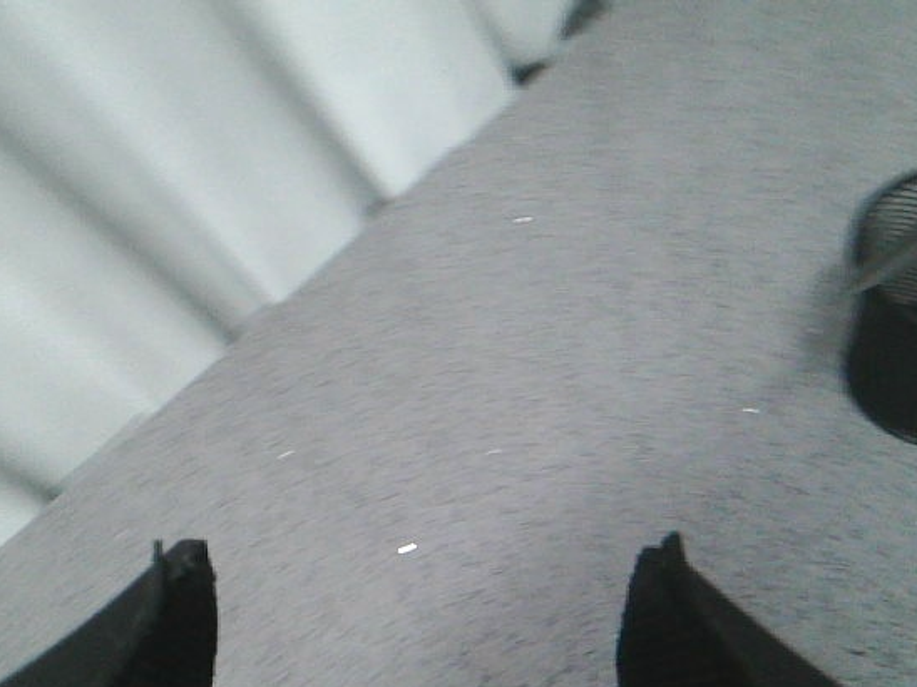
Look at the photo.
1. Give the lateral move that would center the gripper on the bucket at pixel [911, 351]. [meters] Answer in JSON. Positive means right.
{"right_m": 0.202}
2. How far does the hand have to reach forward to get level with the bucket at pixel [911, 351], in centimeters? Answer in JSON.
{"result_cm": 21.9}
